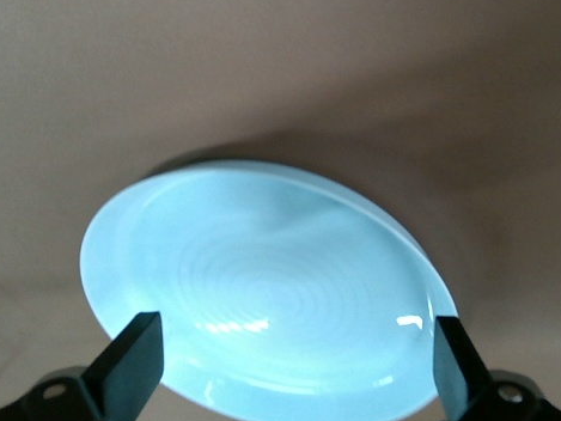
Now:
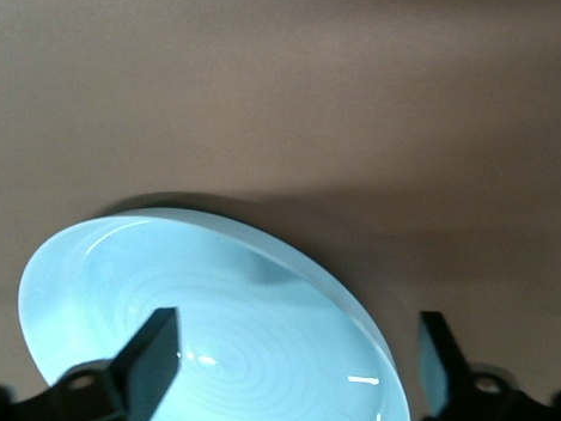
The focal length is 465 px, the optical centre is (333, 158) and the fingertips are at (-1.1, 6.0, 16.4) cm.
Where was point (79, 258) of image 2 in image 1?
[127, 232]
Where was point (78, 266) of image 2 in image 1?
[127, 239]
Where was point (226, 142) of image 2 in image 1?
[238, 88]
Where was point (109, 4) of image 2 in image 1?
out of view
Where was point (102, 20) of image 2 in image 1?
out of view
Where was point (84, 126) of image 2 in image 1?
[106, 104]
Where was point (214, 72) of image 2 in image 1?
[215, 23]
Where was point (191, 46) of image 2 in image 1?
[189, 3]
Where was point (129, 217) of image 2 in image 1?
[160, 180]
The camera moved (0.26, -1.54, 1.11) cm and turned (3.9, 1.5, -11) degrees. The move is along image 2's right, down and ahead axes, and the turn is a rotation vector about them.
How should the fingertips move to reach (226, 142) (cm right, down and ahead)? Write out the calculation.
In image 1: (238, 88)
Lens distortion: small
Without the rotation = (238, 88) rotated by (-3.9, -1.5, 11) degrees = (238, 102)
Parallax in y = 102 - 142 = -40 px
Pixels from centre = 102 - 158 = -56 px
Depth = (focal length · move down - pixels from centre · move ahead) / parallax = (465 · (-1.54) - (-56) · 1.11) / (-40) = (-716.1 - (-62.16)) / (-40) = -653.94 / (-40) = 16.3 cm
Right of the camera = (x - centre x) · depth / focal length = (226 - 333) · 16.3 / 465 = -3.8 cm
Down from the camera = (y - centre y) · depth / focal length = (142 - 158) · 16.3 / 465 = -0.6 cm
Offset = (right, down, depth) - fingertips = (-3.8, -0.6, 16.3) - (-1.1, 6.0, 16.4) = (-2.7, -6.6, -0.1) cm
Would closing now pinch that exact spot? no
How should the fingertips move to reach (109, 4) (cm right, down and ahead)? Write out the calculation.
In image 1: out of view, so can't triangulate
Estimated depth ≈ 15.4 cm
Right of the camera = (x - centre x) · depth / focal length = (109 - 333) · 15.4 / 465 = -7.4 cm
Down from the camera = (y - centre y) · depth / focal length = (4 - 158) · 15.4 / 465 = -5.1 cm
Offset = (right, down, depth) - fingertips = (-7.4, -5.1, 15.4) - (-1.1, 6.0, 16.4) = (-6.3, -11.1, -1.0) cm
Would closing now pinch that exact spot? no
